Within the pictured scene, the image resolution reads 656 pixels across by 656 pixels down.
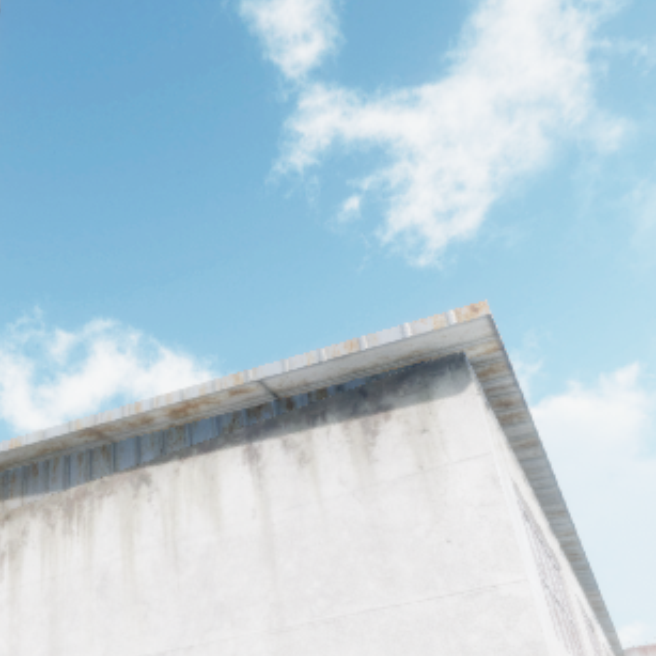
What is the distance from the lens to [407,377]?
8.37m

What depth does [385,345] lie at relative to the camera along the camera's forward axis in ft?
26.4

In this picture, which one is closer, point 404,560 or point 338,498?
point 404,560

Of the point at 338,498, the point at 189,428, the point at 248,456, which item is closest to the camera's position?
the point at 338,498

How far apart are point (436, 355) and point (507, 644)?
327 centimetres

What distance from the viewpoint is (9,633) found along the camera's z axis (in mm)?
8699

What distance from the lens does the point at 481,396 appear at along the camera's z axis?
8.62 m

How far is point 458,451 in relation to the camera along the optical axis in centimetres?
765

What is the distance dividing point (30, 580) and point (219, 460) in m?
3.49

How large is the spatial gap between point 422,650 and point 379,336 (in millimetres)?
3438

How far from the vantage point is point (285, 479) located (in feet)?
27.2

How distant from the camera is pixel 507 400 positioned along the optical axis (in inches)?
369

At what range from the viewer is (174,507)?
343 inches

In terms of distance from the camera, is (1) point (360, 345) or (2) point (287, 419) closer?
(1) point (360, 345)

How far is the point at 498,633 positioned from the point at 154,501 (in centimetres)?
469

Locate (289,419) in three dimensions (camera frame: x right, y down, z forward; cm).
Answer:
(-50, 121, 870)

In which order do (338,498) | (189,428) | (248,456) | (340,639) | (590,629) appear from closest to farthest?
(340,639) → (338,498) → (248,456) → (189,428) → (590,629)

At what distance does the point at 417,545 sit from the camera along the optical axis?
726 cm

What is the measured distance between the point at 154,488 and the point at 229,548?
1.58 metres

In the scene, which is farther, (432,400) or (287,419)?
(287,419)

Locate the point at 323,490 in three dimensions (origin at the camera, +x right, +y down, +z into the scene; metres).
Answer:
(-0.05, 1.96, 8.01)

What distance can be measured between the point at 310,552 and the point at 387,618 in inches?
46.5

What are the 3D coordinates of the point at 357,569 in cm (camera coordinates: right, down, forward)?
(34, 269, 736)
